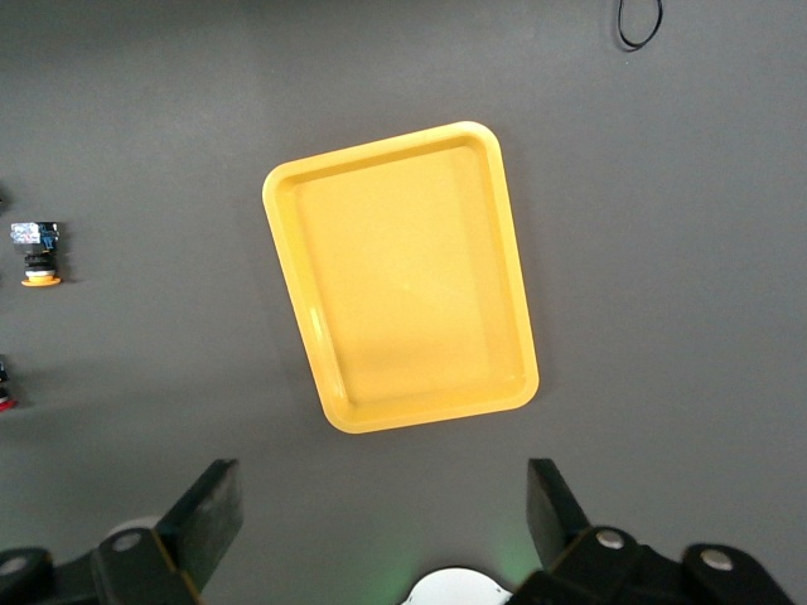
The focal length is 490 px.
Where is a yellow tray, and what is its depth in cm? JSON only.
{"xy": [296, 190], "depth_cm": 56.4}
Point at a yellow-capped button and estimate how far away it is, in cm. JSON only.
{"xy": [34, 252], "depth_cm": 59.1}
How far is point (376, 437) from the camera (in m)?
0.643
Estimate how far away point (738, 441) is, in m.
0.599
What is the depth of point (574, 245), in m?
0.555
